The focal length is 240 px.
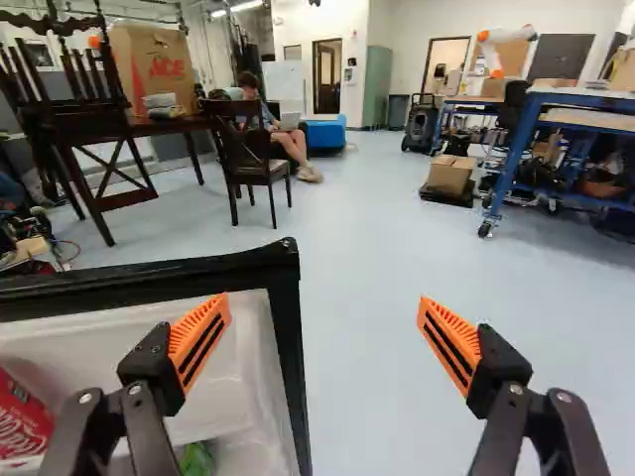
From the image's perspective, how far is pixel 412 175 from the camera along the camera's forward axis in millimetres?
3208

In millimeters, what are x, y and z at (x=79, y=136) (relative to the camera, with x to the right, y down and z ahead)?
(-1431, -641, 1332)

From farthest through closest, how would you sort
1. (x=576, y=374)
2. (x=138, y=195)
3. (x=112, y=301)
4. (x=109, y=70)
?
(x=138, y=195)
(x=109, y=70)
(x=576, y=374)
(x=112, y=301)

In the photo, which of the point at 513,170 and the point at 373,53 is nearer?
the point at 513,170

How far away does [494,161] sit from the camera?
2.498 metres

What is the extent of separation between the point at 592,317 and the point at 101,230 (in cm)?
297.6

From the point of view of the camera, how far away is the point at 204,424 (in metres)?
0.250

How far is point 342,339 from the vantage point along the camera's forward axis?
1075mm

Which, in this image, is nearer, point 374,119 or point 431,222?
point 431,222

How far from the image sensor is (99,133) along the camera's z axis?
4.582 feet

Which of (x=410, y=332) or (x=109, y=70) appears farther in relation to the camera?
(x=109, y=70)

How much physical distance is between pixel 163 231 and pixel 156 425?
7.171 ft

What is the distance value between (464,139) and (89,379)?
14.981ft

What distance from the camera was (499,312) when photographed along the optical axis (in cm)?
121.2

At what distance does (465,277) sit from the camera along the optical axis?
1.440 meters

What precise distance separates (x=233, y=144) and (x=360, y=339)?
160.5cm

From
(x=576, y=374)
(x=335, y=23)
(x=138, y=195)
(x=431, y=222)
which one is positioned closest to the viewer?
(x=576, y=374)

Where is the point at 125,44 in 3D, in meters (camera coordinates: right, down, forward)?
(-1.455, -1.466, 1.647)

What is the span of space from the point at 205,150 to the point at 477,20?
661.3 centimetres

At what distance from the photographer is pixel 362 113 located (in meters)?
6.414

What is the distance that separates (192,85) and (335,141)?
232.0cm

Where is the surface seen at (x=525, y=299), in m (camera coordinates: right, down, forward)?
(1.082, 0.290, 1.283)

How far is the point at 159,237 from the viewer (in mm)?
1801
